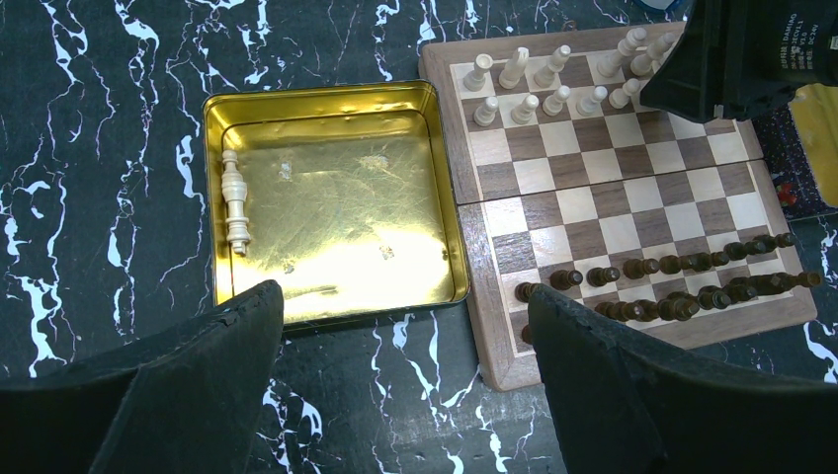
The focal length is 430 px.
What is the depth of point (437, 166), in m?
0.348
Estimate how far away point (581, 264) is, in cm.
33.6
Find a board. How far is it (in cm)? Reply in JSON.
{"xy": [621, 185], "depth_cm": 35.4}
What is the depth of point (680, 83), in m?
0.315
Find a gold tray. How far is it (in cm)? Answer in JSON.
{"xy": [353, 227], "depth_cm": 34.1}
